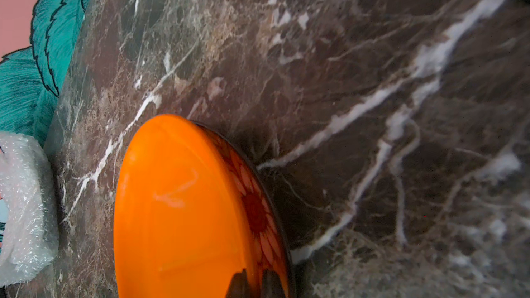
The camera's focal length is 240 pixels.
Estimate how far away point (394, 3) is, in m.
0.096
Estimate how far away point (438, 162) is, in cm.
8.8
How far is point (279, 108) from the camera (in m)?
0.127
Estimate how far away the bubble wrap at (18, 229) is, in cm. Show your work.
Real span ≈ 20.2 cm
Opposite edges: (16, 283), (23, 134)
Apparent span = sqrt((23 - 16)^2 + (283 - 134)^2) = 149 px
Depth = focal length * real span / apparent span = 240 * 20.2 / 149 = 32.5 cm
